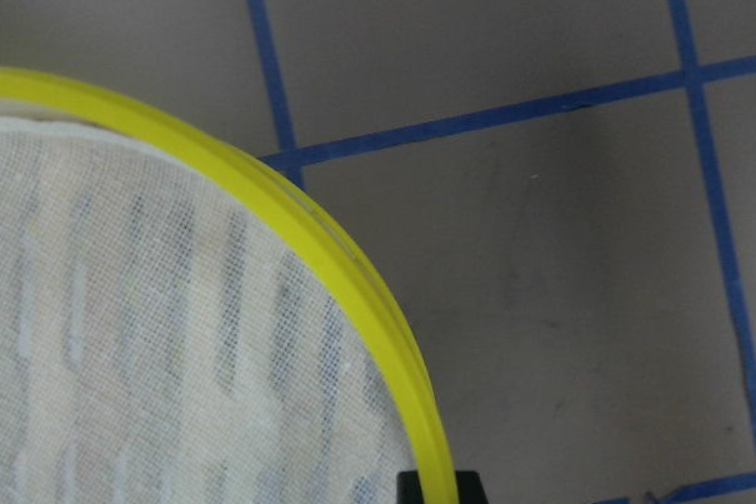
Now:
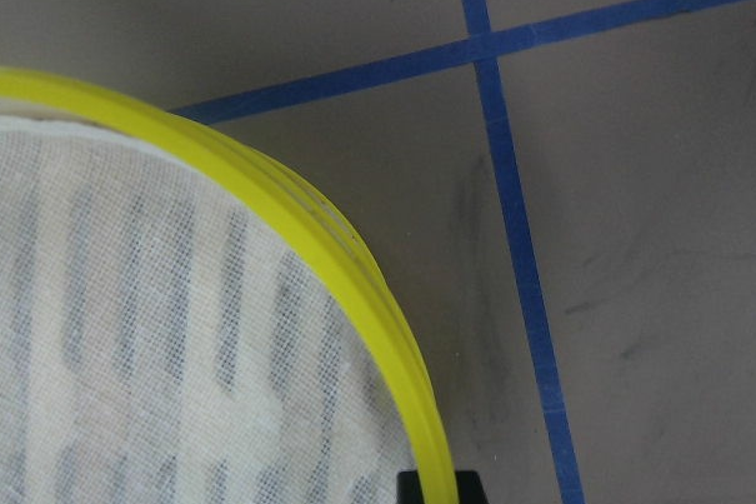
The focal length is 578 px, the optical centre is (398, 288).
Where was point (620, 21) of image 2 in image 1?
[393, 142]
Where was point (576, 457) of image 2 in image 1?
hidden
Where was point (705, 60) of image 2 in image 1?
[455, 171]
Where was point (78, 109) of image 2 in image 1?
moved
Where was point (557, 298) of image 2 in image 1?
hidden
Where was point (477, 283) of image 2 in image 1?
hidden
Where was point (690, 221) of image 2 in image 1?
[446, 289]
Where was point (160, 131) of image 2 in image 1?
moved
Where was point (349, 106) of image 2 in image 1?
hidden
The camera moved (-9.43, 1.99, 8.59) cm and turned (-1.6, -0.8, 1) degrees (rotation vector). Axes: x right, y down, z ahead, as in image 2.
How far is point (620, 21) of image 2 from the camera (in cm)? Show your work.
Same point in image 1: (393, 142)
Lens distortion: small
With the camera's turn undone = (393, 142) rotated by (1.6, 0.8, -1) degrees = (398, 125)
Parallax in x = 398 − 620 = -222 px
Pixels from centre = 398 − 398 = 0 px
Depth = (focal length × move right − pixels from centre × move ahead) / parallax = (578 × (-9.43) − 0 × 8.59) / (-222) = (-5450.54 − 0) / (-222) = -5450.54 / (-222) = 24.6 cm
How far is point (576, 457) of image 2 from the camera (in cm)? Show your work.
Same point in image 1: hidden, so can't triangulate
Estimated depth ≈ 26.0 cm
